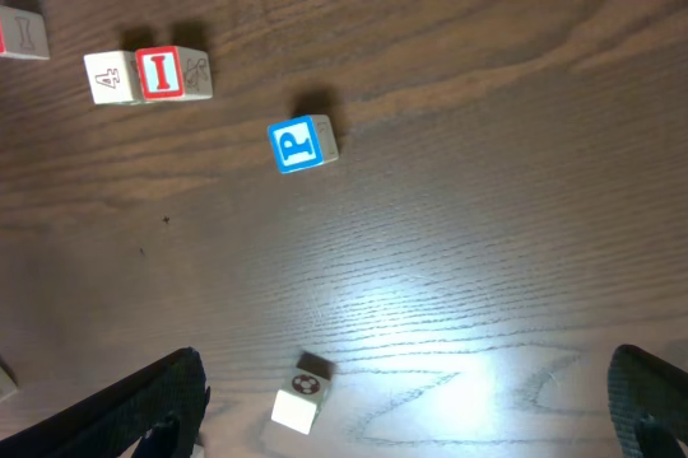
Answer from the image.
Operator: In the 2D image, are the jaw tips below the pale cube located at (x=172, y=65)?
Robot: Yes.
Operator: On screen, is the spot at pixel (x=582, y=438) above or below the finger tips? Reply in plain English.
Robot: In the photo, the spot at pixel (x=582, y=438) is below the finger tips.
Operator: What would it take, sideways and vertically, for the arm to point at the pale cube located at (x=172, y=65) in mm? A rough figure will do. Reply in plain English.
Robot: That's 140 millimetres left and 57 millimetres up.
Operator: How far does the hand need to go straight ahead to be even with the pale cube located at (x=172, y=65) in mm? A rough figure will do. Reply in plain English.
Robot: The pale cube located at (x=172, y=65) is 195 millimetres ahead.
